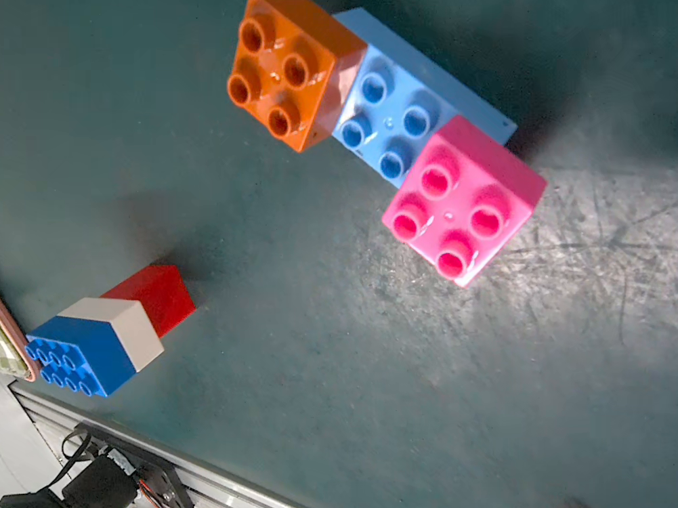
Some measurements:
Imagine showing someone this image flipped left-to-right; which object would they see farther left, the orange brick seen at (301, 53) or the light blue brick seen at (404, 99)?
Options: the light blue brick | the orange brick
the light blue brick
If this shot were printed on clear film and looked at from the front, would the light blue brick seen at (404, 99) appear on the right or left of the orange brick seen at (301, 53)?
Options: left | right
right
Looking through the camera, which side of the red lego brick seen at (156, 285) does the pink brick seen at (467, 198) not sit on, left or right?
Options: right | left
left
Trimming the picture strip by strip from its bottom, does the red lego brick seen at (156, 285) survive longer than the pink brick seen at (467, 198)?
Options: no | yes
no
Would a depth camera at this viewpoint give the red lego brick seen at (156, 285) a greater depth reading than the light blue brick seen at (404, 99)?
Options: yes | no
yes
